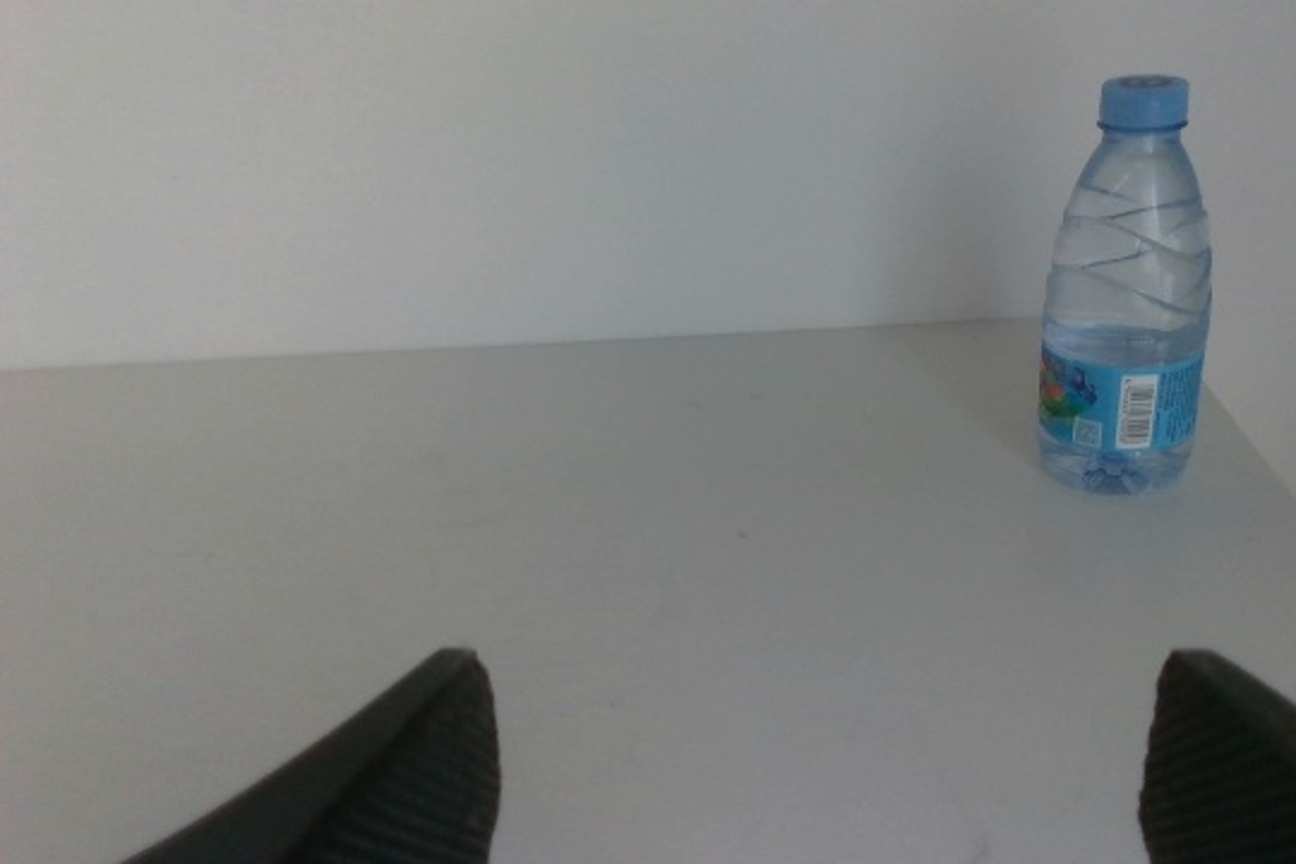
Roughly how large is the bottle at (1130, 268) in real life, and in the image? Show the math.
True span ≈ 16.7 cm
Edge pixels: (1110, 493), (1148, 75)
Apparent span = √((1148 − 1110)² + (493 − 75)²) = 420 px
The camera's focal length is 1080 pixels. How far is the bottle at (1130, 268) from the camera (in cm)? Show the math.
Distance = focal length × true span ÷ apparent span = 1080 × 16.7 ÷ 420 = 42.9 cm
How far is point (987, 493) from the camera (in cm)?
48.1
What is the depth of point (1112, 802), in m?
0.323
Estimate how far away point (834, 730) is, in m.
0.354
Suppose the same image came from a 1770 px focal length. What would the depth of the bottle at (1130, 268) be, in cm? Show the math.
Distance = focal length × true span ÷ apparent span = 1770 × 16.7 ÷ 420 = 70.4 cm
